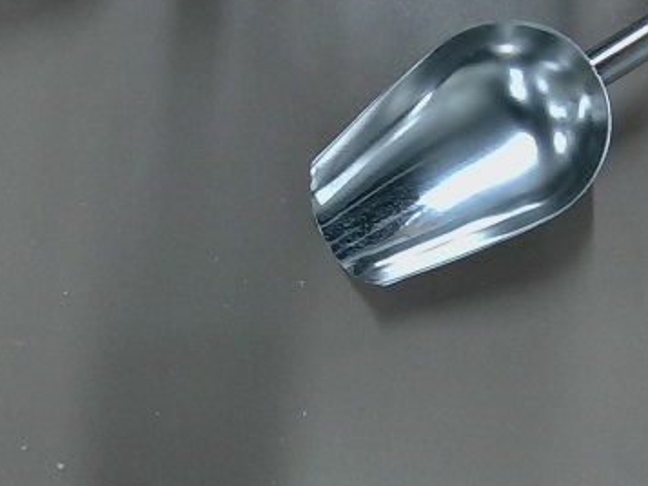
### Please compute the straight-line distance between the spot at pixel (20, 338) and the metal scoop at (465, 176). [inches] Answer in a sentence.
Measured in 3D, the distance from the spot at pixel (20, 338) to the metal scoop at (465, 176) is 9.0 in.

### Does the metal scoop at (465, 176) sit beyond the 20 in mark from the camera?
No

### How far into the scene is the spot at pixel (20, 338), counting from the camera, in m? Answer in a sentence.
The z-distance from the camera to the spot at pixel (20, 338) is 0.422 m.

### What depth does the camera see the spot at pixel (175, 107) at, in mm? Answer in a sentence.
Relative to the camera, the spot at pixel (175, 107) sits at a depth of 435 mm.

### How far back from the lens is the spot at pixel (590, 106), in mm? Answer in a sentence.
From the viewpoint of this photo, the spot at pixel (590, 106) is 369 mm away.

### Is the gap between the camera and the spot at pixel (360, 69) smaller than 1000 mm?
Yes

